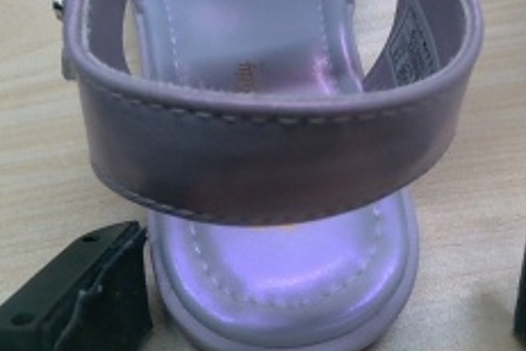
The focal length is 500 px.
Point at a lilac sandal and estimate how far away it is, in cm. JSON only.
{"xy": [269, 144], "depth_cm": 5.2}
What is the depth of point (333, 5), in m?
0.13
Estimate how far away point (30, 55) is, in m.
0.14
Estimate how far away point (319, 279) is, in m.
0.10
